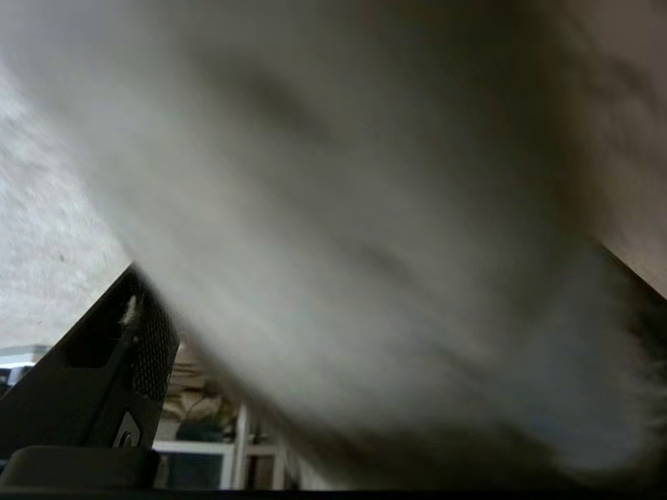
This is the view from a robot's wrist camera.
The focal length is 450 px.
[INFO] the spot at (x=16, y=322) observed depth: 52.6 cm.
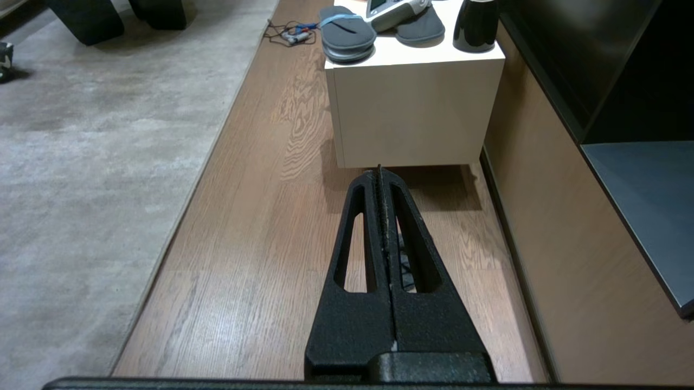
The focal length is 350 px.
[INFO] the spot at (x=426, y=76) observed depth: 75.9 cm.
